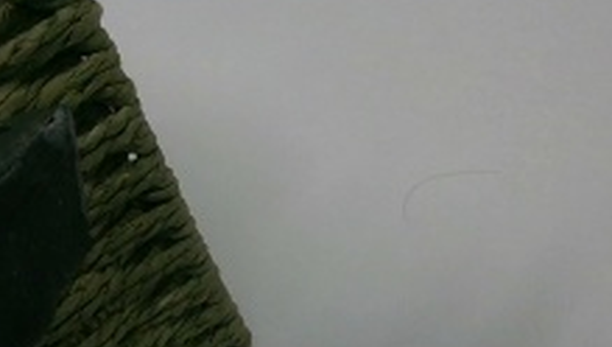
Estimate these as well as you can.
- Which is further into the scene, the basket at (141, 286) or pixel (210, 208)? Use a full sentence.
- Of the basket at (141, 286) and pixel (210, 208), the more remote from the camera is pixel (210, 208).
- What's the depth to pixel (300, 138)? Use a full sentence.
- Measured from the camera, pixel (300, 138) is 231 mm away.
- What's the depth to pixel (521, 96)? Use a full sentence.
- In this image, the depth of pixel (521, 96) is roughly 225 mm.
